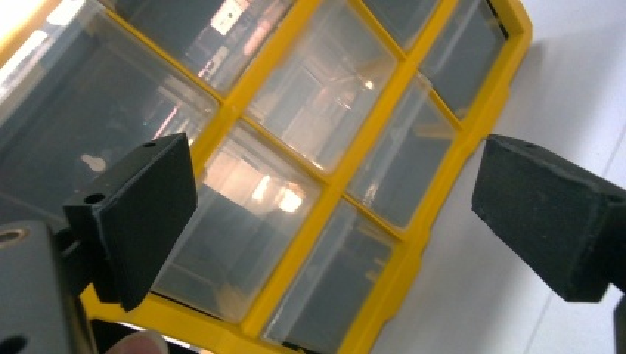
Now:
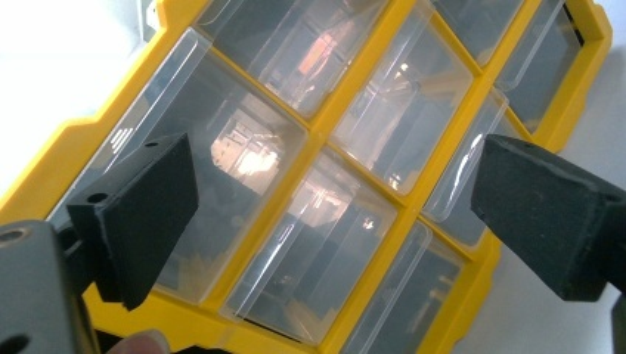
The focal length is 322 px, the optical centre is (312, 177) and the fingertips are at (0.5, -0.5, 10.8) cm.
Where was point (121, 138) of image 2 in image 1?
[7, 97]
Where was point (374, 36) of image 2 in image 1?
[293, 8]
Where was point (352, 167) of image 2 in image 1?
[270, 142]
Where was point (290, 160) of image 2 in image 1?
[202, 130]
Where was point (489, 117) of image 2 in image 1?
[414, 100]
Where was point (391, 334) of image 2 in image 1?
[319, 312]
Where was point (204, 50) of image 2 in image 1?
[97, 11]
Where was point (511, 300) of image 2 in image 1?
[437, 277]
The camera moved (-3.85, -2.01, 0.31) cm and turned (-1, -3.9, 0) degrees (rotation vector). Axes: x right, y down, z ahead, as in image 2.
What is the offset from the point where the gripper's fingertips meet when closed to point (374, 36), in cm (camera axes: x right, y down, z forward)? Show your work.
Same point in image 1: (293, 8)
Lens distortion: small
With the camera's turn undone = (293, 8) rotated by (1, 3.9, 0) degrees = (315, 1)
Parallax in x = 315 - 374 = -59 px
Pixels from centre = 315 - 312 = 3 px
Depth = (focal length * move right - pixels from centre * move ahead) / parallax = (322 * (-3.85) - 3 * 0.31) / (-59) = (-1239.7 - 0.93) / (-59) = -1240.63 / (-59) = 21.0 cm
Right of the camera = (x - centre x) * depth / focal length = (374 - 312) * 21.0 / 322 = 4.0 cm
Down from the camera = (y - centre y) * depth / focal length = (36 - 177) * 21.0 / 322 = -9.2 cm
Offset = (right, down, depth) - fingertips = (4.0, -9.2, 21.0) - (0.5, -0.5, 10.8) = (3.5, -8.7, 10.2) cm
If I closed now, would that point be between the fingertips? no
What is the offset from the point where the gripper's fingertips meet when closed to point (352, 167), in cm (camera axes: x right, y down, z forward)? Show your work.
Same point in image 1: (270, 142)
Lens distortion: small
With the camera's turn undone = (270, 142) rotated by (1, 3.9, 0) degrees = (292, 137)
Parallax in x = 292 - 352 = -60 px
Pixels from centre = 292 - 312 = -20 px
Depth = (focal length * move right - pixels from centre * move ahead) / parallax = (322 * (-3.85) - (-20) * 0.31) / (-60) = (-1239.7 - (-6.2)) / (-60) = -1233.5 / (-60) = 20.6 cm
Right of the camera = (x - centre x) * depth / focal length = (352 - 312) * 20.6 / 322 = 2.6 cm
Down from the camera = (y - centre y) * depth / focal length = (167 - 177) * 20.6 / 322 = -0.6 cm
Offset = (right, down, depth) - fingertips = (2.6, -0.6, 20.6) - (0.5, -0.5, 10.8) = (2.1, -0.1, 9.8) cm
If I closed now, would that point be between the fingertips? no
